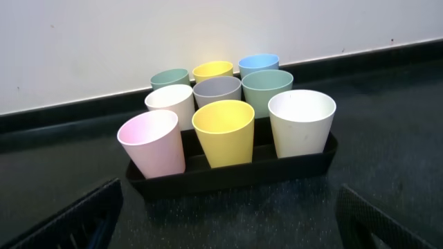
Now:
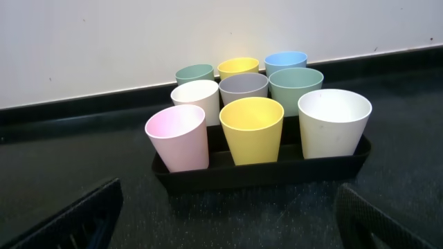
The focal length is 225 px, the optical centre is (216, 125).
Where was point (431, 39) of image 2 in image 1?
[392, 40]
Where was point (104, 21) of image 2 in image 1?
[74, 27]
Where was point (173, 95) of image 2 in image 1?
[147, 101]
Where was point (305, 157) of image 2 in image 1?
[278, 156]
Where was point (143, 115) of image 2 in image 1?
[119, 122]
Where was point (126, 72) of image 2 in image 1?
[100, 78]
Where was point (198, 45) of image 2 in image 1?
[172, 50]
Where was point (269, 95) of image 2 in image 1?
[243, 98]
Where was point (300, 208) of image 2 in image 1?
[274, 207]
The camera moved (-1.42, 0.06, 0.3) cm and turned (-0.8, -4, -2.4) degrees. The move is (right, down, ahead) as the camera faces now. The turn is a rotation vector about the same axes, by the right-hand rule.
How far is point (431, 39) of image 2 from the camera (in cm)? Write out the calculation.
Match in image 1: (392, 40)
Lens distortion: small
Corrected for the turn = (392, 40) rotated by (0.8, 4, 2.4) degrees = (424, 39)
Parallax in x = 424 - 431 = -7 px, too small to triangulate
Depth ~ 47.0 cm
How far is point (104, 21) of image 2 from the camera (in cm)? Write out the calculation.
Match in image 1: (74, 27)
Lens distortion: small
Corrected for the turn = (74, 27) rotated by (0.8, 4, 2.4) degrees = (98, 22)
Parallax in x = 98 - 104 = -6 px, too small to triangulate
Depth ~ 46.5 cm
